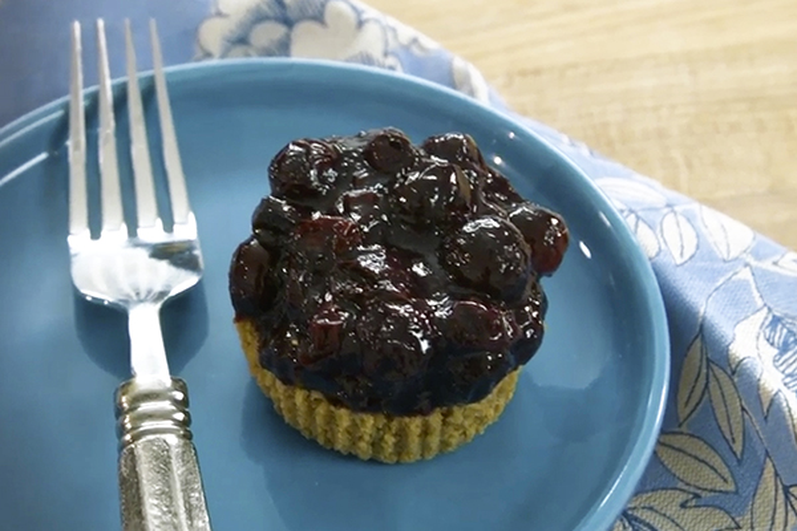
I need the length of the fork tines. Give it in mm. It measures roughly 48 millimetres.
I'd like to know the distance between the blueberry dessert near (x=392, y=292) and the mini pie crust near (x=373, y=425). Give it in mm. The distance is about 30 millimetres.
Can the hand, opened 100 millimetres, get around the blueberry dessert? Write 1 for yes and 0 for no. 1
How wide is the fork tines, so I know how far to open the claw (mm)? I'd say 24 millimetres.
